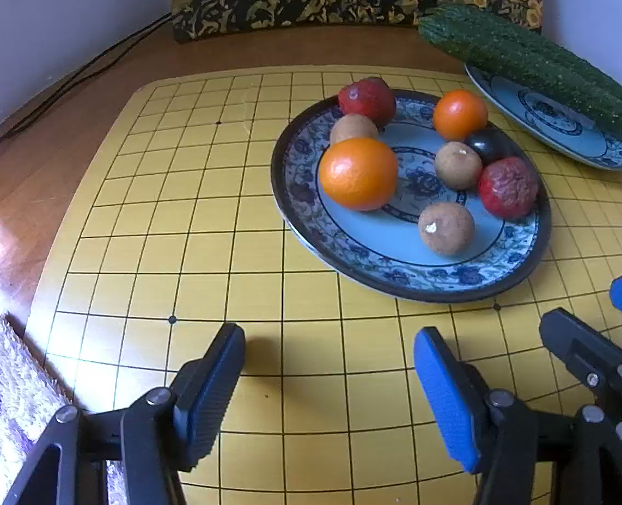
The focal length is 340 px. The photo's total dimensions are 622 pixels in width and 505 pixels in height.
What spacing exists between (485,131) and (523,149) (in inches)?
2.57

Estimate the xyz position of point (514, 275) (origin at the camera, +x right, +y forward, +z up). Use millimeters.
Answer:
(86, 123, -10)

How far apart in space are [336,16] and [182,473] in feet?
1.349

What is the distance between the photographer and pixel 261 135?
0.194 metres

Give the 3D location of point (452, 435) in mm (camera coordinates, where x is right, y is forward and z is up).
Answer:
(36, 72, -48)

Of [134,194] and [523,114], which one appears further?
[523,114]

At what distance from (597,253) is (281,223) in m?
0.185

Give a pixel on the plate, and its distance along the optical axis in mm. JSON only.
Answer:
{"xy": [298, 222], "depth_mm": 139}

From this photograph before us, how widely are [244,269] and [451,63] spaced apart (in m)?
0.277

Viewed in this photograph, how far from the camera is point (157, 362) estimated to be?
12.1cm

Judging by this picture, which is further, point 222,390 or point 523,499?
point 222,390

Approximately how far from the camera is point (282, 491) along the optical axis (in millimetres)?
95

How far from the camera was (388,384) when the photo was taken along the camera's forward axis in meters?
0.117

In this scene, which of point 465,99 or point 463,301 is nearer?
point 463,301

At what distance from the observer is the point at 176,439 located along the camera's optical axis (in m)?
0.065

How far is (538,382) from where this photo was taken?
111 millimetres

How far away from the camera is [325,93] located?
0.220 metres

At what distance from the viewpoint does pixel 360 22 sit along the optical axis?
0.312 metres
